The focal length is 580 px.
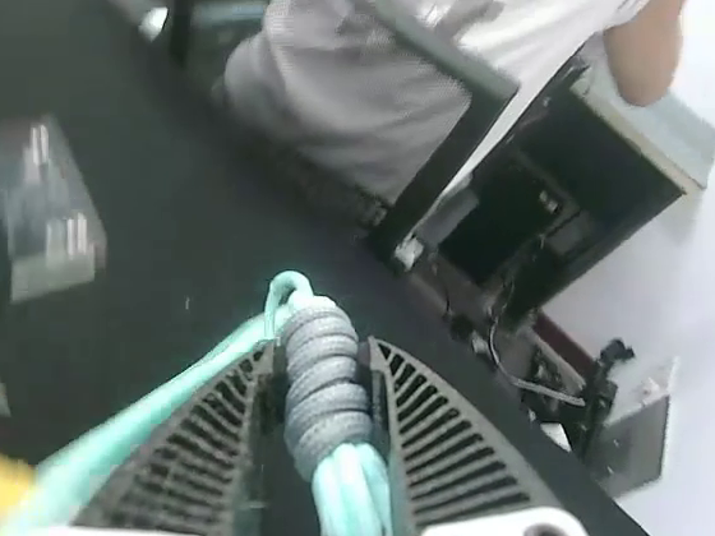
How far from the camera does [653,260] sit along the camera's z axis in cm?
158.2

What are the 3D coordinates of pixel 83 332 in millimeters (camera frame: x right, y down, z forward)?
(-178, 42, 383)

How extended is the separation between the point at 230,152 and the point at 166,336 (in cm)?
23.7

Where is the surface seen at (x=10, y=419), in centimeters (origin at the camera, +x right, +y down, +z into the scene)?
(-19.3, 8.4, 32.7)

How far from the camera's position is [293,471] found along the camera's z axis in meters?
0.394

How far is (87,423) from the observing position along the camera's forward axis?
1.134 ft

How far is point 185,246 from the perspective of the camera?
47.6cm

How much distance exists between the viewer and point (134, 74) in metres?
0.589

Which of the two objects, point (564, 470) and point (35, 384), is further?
point (564, 470)

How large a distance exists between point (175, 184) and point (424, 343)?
26.8 cm

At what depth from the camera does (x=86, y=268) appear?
0.417 metres

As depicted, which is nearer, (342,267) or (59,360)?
(59,360)

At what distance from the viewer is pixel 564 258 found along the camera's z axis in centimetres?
165.1

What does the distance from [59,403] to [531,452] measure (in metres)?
0.385

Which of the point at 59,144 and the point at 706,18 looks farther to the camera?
the point at 706,18

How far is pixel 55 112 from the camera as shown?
1.646 ft

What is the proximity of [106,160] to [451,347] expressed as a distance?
0.351 m
